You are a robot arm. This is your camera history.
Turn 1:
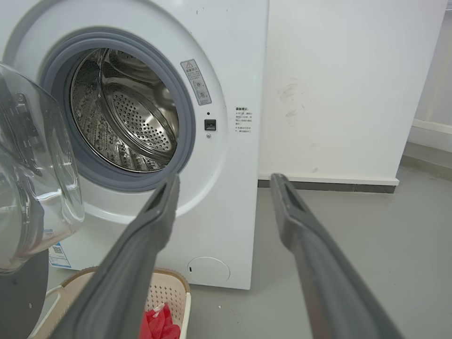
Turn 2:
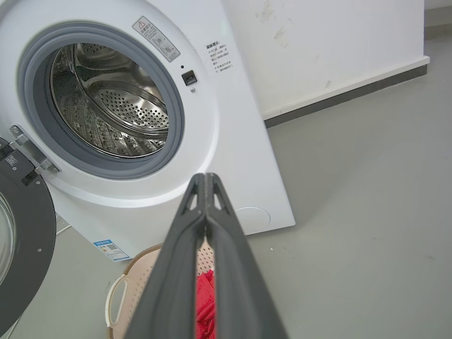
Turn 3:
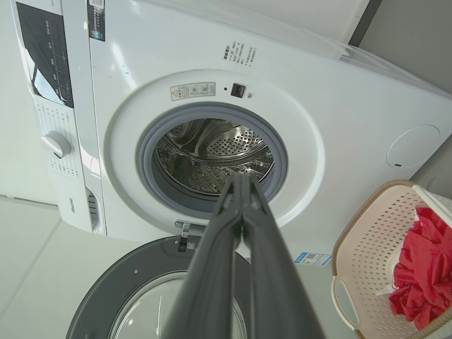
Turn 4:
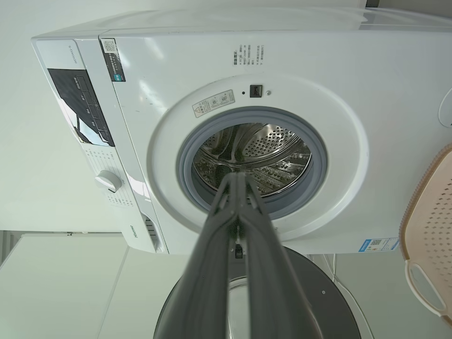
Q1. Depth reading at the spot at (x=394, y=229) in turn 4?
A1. It's roughly 24.7in from the lens.

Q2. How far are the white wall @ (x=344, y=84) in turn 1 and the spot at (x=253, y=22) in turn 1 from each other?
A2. roughly 28.3in

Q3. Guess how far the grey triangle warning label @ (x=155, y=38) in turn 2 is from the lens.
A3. Approximately 14.7in.

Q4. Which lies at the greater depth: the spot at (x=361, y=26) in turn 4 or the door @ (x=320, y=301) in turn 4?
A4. The door @ (x=320, y=301) in turn 4, by depth.

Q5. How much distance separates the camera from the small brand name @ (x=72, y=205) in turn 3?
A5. 24.3in from the camera.

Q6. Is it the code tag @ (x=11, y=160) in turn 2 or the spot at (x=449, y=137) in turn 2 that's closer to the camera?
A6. Going with the code tag @ (x=11, y=160) in turn 2.

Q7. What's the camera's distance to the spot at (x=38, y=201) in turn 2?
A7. 19.0in from the camera.

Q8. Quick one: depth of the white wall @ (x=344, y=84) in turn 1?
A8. Somewhere near 36.4in.

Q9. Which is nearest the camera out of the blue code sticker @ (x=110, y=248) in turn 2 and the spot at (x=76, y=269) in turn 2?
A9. Looks like the blue code sticker @ (x=110, y=248) in turn 2.

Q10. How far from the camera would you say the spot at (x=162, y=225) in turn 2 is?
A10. Approximately 25.2in.

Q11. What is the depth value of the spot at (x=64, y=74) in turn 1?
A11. Approximately 18.7in.

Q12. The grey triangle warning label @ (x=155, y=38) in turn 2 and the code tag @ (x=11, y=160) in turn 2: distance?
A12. About 15.9in apart.

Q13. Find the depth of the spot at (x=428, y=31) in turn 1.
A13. Approximately 32.0in.

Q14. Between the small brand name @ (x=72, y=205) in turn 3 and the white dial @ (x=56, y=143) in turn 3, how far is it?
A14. Around 8.4in.

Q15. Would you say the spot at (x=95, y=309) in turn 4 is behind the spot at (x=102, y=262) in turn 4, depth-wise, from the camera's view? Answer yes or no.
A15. no

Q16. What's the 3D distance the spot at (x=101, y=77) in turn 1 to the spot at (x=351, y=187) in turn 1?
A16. 45.6in

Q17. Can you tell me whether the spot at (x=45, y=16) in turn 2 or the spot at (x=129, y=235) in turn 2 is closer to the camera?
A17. Closer: the spot at (x=45, y=16) in turn 2

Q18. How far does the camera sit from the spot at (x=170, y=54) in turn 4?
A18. 14.2in, roughly.

